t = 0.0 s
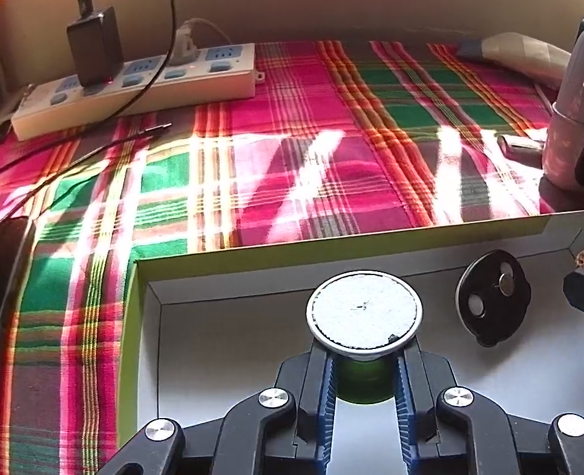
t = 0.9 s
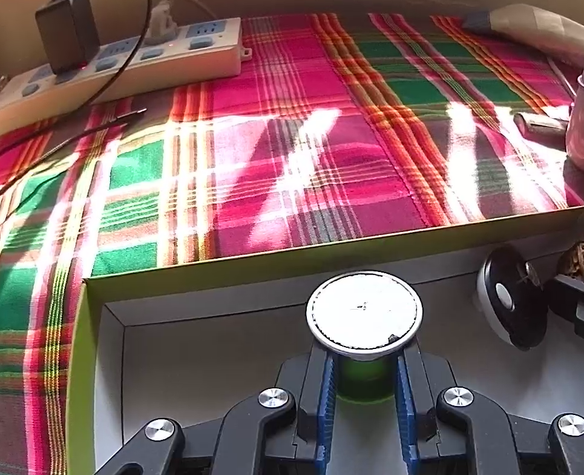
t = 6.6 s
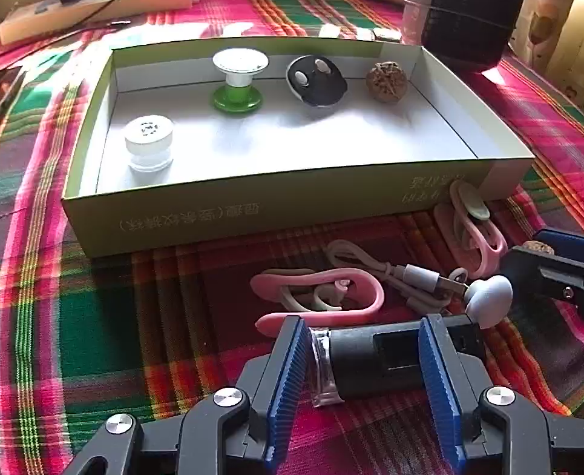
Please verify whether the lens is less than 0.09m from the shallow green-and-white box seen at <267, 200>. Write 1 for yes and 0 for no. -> 0
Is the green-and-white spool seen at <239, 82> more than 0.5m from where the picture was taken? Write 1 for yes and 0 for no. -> 0
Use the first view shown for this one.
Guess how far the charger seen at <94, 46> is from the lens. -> That's 0.267m.
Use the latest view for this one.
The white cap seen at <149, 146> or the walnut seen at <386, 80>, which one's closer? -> The white cap.
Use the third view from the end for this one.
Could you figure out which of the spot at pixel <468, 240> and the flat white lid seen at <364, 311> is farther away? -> The spot at pixel <468, 240>, by depth.
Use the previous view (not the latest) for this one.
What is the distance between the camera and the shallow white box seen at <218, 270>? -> Around 0.122m.
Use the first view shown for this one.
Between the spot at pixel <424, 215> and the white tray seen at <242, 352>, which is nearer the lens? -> Closer: the white tray seen at <242, 352>
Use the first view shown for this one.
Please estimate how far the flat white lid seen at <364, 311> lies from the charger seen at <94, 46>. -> Roughly 0.319m in a straight line.
